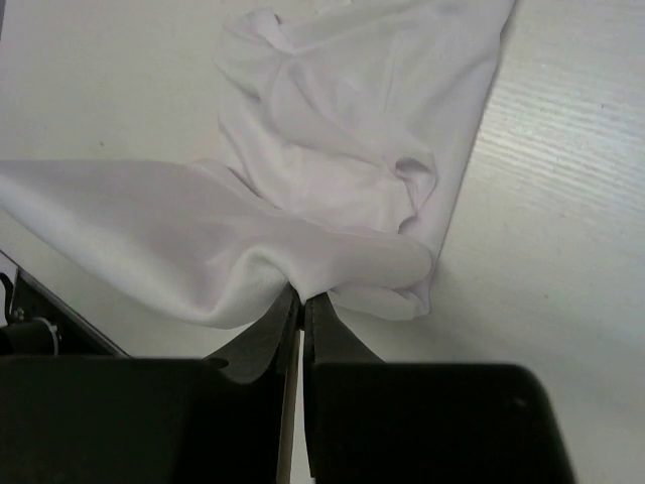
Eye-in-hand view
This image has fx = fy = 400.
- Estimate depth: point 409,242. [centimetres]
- about 27.4 cm
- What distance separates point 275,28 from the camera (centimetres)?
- about 33.2 cm
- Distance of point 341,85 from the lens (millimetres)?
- about 305 mm
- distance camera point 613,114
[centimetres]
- about 23.1 cm
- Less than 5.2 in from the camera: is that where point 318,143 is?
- nope
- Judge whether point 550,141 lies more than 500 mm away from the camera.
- nope
